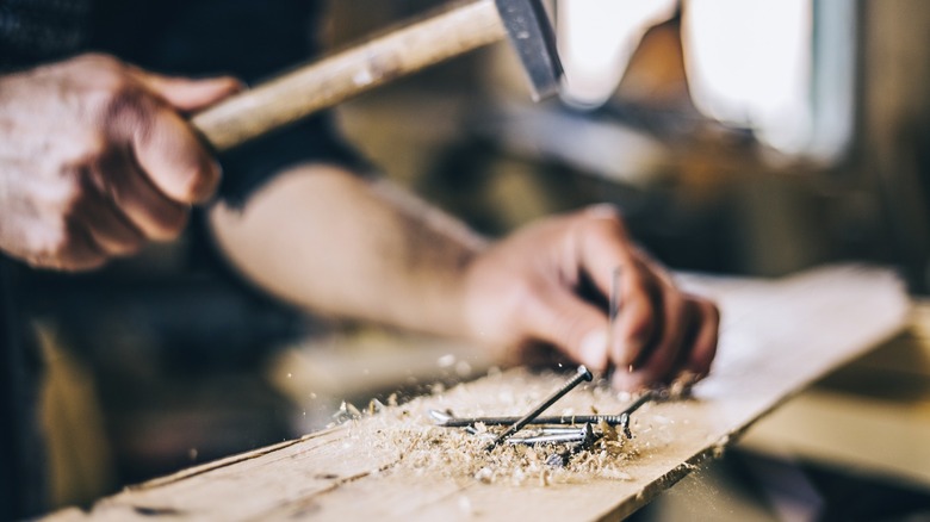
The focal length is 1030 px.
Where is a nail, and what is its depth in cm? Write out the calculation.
Position in the image: (543, 406)
Edge pixels: (487, 449), (589, 371)
Apparent size = √((589 - 487)² + (449 - 371)²) = 128 px
True size ≈ 7.0 cm
Distance = focal length × true size / apparent size = 1030 × 7.0 / 128 = 56.3 cm
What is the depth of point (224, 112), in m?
0.669
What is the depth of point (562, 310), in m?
0.657
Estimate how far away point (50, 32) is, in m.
0.799
